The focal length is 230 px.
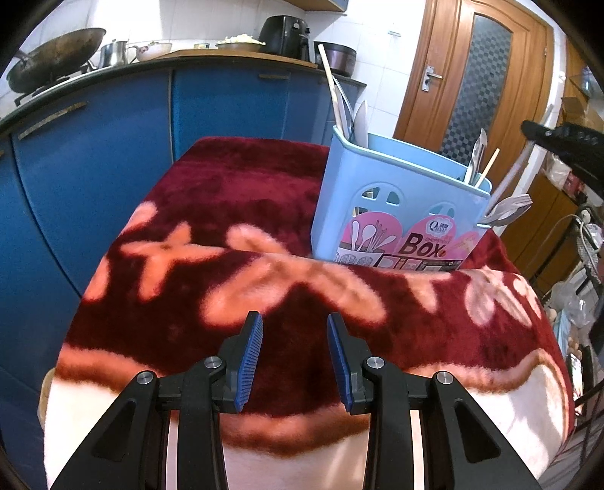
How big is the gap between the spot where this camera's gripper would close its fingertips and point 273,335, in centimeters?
2.8

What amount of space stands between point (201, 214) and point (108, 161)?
13.71 inches

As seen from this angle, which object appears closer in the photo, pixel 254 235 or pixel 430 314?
pixel 430 314

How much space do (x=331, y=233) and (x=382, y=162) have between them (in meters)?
0.075

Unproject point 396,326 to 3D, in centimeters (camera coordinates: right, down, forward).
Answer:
(7.7, 5.3, 16.3)

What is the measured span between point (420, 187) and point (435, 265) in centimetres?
10.9

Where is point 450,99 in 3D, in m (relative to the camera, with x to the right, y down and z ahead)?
(0.890, -0.925, 0.896)

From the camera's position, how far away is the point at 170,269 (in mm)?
170

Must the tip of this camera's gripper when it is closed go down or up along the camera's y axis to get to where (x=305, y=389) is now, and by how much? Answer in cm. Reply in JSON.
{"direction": "down", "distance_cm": 4.4}

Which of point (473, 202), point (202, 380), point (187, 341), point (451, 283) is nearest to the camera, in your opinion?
point (202, 380)

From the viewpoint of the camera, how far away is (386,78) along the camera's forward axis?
40.57 inches

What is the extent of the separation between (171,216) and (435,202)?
257 mm

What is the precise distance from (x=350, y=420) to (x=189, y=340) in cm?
11.3

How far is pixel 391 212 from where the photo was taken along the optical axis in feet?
0.555

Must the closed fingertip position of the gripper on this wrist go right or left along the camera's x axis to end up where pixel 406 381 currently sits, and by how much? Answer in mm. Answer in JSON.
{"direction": "right", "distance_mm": 38}

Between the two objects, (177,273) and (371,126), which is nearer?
(177,273)

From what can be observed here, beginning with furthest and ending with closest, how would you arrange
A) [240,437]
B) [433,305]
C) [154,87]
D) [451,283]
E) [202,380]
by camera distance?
[154,87]
[451,283]
[433,305]
[240,437]
[202,380]

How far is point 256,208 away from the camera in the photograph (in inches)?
9.93

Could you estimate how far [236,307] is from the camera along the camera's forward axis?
0.157 meters

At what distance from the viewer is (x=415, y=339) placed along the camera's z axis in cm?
15.7

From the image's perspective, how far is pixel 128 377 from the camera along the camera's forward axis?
105 millimetres

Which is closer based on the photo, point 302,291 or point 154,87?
point 302,291

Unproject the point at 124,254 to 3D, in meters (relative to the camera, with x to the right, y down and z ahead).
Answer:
(-0.158, -0.003, 0.171)

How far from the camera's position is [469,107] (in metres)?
0.855

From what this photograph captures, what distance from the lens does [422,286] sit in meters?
0.200

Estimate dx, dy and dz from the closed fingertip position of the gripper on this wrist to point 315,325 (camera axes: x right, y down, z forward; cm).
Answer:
(1.3, 1.2, 2.6)

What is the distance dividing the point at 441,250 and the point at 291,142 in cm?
36.2
